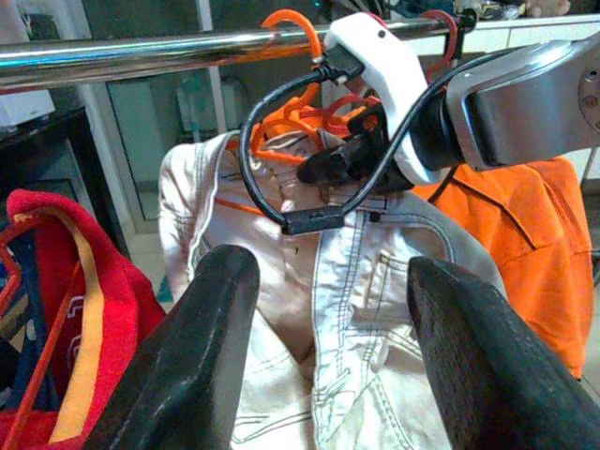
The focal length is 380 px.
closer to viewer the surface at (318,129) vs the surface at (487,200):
The surface at (318,129).
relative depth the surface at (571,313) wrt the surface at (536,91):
236 mm.
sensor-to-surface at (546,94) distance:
181 mm.
